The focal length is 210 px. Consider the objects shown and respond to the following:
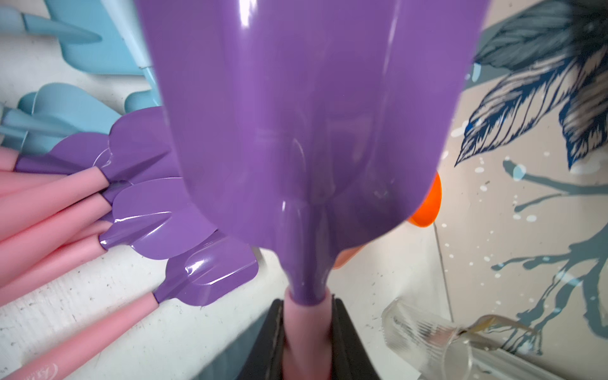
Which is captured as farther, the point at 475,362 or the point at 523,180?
the point at 475,362

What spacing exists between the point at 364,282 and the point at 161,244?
317 millimetres

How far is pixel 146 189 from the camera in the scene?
0.184 metres

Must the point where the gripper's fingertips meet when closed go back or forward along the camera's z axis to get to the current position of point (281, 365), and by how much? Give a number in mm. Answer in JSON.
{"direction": "back", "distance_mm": 21}

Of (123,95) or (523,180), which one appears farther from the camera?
(523,180)

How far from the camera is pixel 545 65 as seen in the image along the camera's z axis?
340 mm

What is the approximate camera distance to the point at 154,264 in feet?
0.719

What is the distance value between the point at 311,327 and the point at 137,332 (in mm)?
237

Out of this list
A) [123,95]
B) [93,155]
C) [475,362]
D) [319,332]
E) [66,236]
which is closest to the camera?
[319,332]

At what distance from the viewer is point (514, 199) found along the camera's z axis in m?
0.420

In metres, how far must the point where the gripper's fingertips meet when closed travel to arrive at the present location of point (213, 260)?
0.178

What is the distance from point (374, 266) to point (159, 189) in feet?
1.156

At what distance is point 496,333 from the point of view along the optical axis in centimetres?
52.1

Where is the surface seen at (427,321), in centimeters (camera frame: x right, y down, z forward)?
(21.7, 22.1, 37.7)

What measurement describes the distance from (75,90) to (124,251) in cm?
13.5

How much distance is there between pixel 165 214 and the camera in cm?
19.9

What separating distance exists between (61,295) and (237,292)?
0.153 meters

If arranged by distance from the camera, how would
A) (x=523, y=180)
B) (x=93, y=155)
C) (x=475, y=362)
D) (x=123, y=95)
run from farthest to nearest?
(x=475, y=362) → (x=523, y=180) → (x=123, y=95) → (x=93, y=155)

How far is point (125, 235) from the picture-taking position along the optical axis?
186 mm

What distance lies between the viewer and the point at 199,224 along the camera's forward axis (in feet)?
0.676

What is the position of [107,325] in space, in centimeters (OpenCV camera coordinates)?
(-17.3, 11.2, 18.6)

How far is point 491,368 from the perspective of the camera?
1.626 ft

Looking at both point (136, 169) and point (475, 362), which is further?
point (475, 362)

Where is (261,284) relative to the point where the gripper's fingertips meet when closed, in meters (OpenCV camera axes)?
(-0.058, 0.068, 0.184)

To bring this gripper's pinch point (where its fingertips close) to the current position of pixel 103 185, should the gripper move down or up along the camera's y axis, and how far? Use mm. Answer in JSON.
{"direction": "up", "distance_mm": 52}

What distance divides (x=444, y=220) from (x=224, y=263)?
1.722 ft

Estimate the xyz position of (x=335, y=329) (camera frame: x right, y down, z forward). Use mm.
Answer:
(11, 47, 75)
